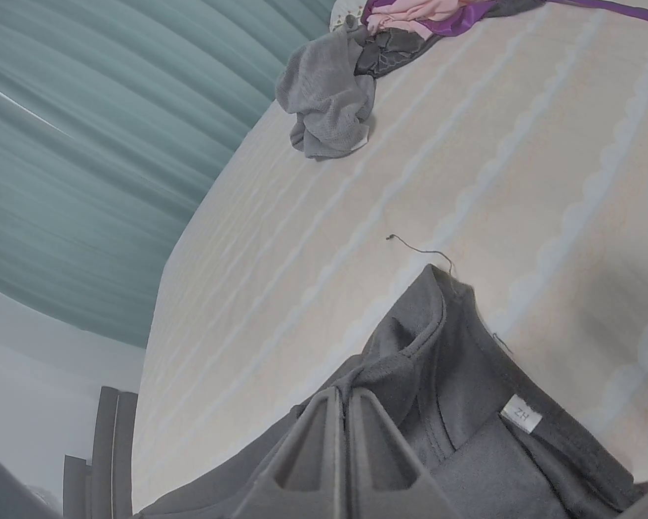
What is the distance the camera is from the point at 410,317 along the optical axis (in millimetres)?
159

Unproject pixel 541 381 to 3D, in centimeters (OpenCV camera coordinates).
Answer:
(11.7, 6.6, 10.3)

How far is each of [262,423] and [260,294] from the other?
0.169 metres

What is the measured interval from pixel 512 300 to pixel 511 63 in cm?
25.2

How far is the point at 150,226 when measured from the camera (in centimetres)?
149.2

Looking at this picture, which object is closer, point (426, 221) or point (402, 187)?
point (426, 221)

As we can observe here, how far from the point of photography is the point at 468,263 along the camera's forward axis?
0.163 m

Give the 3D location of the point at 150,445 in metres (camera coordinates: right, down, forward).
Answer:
(-0.457, 0.480, 0.500)

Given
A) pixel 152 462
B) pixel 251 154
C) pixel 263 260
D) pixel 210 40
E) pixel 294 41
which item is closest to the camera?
pixel 263 260

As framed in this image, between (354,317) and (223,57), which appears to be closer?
(354,317)

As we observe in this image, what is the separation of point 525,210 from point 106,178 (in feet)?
6.103

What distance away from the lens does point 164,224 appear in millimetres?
1518

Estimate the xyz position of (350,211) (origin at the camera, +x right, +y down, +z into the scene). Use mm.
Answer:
(30, -54, 281)

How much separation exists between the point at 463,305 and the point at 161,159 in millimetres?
1662

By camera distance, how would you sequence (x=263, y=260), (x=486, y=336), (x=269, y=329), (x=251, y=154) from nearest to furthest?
1. (x=486, y=336)
2. (x=269, y=329)
3. (x=263, y=260)
4. (x=251, y=154)

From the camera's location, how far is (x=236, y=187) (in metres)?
0.732

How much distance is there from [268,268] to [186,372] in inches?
11.78

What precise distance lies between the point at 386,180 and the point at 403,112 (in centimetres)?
11.0

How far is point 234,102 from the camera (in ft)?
4.117

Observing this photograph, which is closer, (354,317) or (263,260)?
(354,317)

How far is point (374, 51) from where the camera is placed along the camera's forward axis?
1.175 ft

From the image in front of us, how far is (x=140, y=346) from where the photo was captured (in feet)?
6.852

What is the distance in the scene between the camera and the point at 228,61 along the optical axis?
3.665 feet
